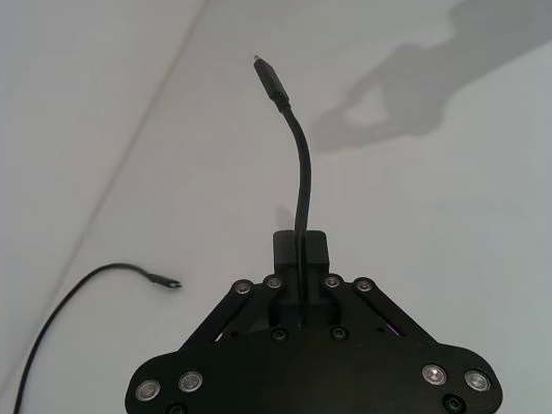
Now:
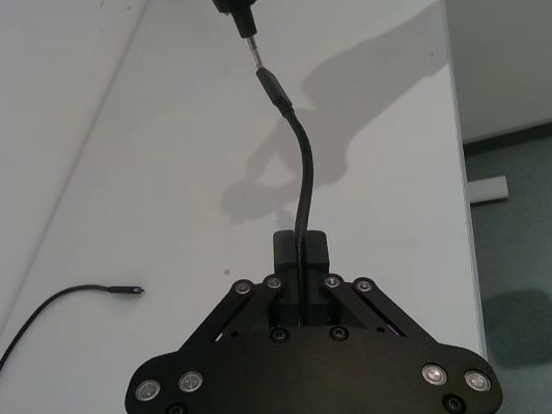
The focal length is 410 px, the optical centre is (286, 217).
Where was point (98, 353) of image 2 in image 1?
[132, 340]
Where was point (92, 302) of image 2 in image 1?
[132, 285]
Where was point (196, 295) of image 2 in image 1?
hidden
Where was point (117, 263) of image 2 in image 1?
[160, 247]
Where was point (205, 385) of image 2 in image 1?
on the gripper
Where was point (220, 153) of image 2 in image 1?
[277, 138]
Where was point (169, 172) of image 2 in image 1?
[221, 155]
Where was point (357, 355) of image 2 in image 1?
on the gripper
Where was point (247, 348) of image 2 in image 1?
on the gripper
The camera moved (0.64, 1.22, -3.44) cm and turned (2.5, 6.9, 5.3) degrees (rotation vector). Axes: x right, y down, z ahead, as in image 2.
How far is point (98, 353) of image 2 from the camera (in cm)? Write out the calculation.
Match in image 1: (132, 340)
Lens distortion: small
Without the rotation = (132, 340) rotated by (-2.5, -6.9, -5.3) degrees = (84, 384)
Shift in y = 384 − 353 = 31 px
Pixels from centre = 384 − 217 = 167 px
Depth = (focal length × move down − pixels from centre × move ahead) ÷ shift = (410 × 1.22 − 167 × (-3.44)) ÷ 31 = (500.2 − (-574.48)) ÷ 31 = 1074.68 ÷ 31 = 34.7 cm
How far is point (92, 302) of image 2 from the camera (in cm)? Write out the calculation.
Match in image 1: (132, 285)
Lens distortion: small
Without the rotation = (132, 285) rotated by (-2.5, -6.9, -5.3) degrees = (79, 325)
Shift in y = 325 − 302 = 23 px
Pixels from centre = 325 − 217 = 108 px
Depth = (focal length × move down − pixels from centre × move ahead) ÷ shift = (410 × 1.22 − 108 × (-3.44)) ÷ 23 = (500.2 − (-371.52)) ÷ 23 = 871.72 ÷ 23 = 37.9 cm
